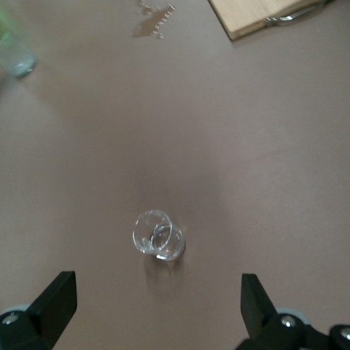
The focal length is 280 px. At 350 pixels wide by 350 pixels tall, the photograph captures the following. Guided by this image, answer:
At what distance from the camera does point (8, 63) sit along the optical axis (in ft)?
2.033

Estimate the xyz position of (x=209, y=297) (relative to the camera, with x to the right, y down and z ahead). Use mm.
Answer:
(39, 139, 316)

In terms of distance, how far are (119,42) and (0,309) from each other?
0.525m

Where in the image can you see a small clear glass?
(158, 236)

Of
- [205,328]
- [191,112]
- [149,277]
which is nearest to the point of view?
[205,328]

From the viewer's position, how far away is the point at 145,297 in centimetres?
33.9

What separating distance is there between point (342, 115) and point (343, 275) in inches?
7.96

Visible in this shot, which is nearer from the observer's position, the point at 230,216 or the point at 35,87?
the point at 230,216

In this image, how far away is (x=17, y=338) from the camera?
96 millimetres

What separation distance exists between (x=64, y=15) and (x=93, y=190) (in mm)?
548

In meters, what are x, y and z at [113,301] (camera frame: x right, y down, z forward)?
(-0.076, 0.157, 0.350)

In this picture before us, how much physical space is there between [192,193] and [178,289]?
0.403ft

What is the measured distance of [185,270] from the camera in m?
0.338

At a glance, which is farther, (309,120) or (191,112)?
(191,112)

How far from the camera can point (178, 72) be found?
1.628 feet

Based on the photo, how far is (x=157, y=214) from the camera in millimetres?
384

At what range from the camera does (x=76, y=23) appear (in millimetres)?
687

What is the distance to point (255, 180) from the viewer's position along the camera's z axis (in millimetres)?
361
